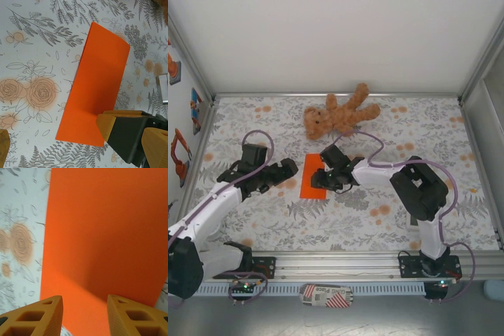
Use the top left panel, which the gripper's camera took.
> Before I go further, how long is the paper seen at [102, 77], in centimetres? Roughly is fine.
20
> Say the depth of the paper seen at [102, 77]. Measure in centimetres. Roughly is fine.
24
